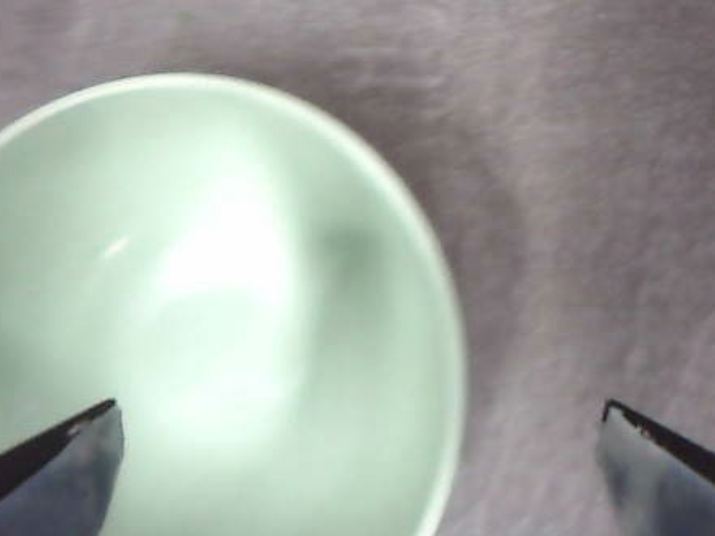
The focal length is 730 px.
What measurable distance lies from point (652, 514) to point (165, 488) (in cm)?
14.0

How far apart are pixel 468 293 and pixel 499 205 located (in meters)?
0.03

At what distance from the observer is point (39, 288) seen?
203mm

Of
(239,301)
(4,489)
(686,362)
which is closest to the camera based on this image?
(4,489)

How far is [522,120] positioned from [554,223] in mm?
31

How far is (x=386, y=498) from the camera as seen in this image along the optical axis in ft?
0.56

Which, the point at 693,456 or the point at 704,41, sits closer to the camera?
the point at 693,456

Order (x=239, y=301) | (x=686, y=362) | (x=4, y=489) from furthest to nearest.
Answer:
1. (x=239, y=301)
2. (x=686, y=362)
3. (x=4, y=489)

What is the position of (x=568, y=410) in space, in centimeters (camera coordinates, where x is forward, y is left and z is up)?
(19.3, -5.6, -3.8)

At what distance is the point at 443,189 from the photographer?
0.682ft

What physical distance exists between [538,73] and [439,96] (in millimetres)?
28

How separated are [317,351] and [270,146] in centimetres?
5.9

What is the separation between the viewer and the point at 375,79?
216 mm

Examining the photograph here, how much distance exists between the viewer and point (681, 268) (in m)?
0.19

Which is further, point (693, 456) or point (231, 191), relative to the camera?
point (231, 191)

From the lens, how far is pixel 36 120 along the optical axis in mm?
172

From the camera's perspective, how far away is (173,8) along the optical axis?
230 millimetres

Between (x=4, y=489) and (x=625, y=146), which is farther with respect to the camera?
(x=625, y=146)

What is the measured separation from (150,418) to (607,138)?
0.15 metres

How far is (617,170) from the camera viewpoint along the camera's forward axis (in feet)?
0.66

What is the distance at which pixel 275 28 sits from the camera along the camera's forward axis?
0.22 meters

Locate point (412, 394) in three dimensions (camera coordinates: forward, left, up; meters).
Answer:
(0.177, -0.013, -0.031)

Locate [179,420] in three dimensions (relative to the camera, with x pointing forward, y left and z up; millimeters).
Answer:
(209, 51, -44)
